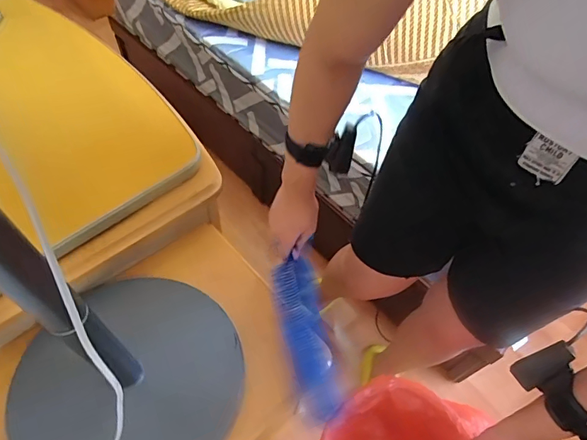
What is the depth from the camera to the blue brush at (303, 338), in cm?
66.3
